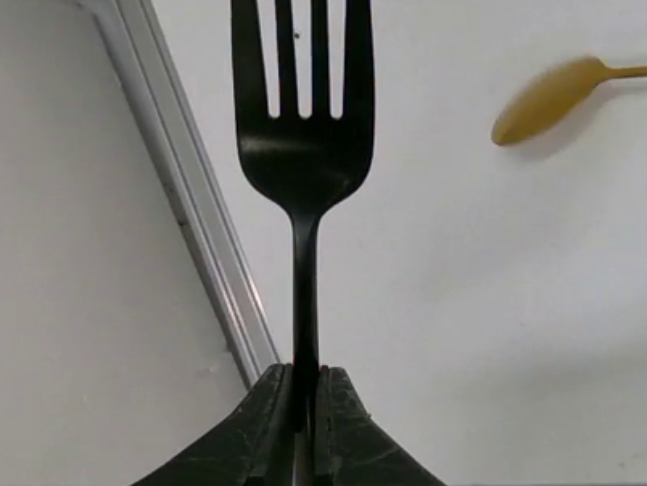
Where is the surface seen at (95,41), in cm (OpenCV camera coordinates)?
(-20.5, -18.1, 58.8)

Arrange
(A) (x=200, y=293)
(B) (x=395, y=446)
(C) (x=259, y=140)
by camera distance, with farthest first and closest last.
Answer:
(A) (x=200, y=293), (C) (x=259, y=140), (B) (x=395, y=446)

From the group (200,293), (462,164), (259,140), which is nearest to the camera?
(259,140)

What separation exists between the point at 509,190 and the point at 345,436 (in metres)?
0.202

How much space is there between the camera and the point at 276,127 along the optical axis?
12.7 centimetres

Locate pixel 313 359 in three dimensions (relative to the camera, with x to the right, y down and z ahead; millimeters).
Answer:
(-2, 26, 136)

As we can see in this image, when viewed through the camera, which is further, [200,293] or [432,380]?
[200,293]

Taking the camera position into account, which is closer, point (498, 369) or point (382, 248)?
point (498, 369)

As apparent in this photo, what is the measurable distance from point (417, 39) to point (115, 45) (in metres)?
0.371

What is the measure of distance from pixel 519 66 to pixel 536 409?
14.9cm

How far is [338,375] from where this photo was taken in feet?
0.430

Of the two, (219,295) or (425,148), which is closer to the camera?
(425,148)

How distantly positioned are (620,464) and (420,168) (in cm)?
15.9

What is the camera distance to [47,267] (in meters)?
0.477

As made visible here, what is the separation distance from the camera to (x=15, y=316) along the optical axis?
1.471 feet

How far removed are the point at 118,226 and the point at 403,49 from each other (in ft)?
1.036

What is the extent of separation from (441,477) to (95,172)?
0.376 m

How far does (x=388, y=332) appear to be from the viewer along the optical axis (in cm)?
33.7

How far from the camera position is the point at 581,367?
0.261 metres

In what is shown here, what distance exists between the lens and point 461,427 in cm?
31.1

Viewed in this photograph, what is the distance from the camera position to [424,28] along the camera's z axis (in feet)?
0.959

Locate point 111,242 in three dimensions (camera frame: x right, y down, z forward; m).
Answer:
(-0.173, 0.000, 0.519)

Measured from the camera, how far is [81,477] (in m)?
0.430
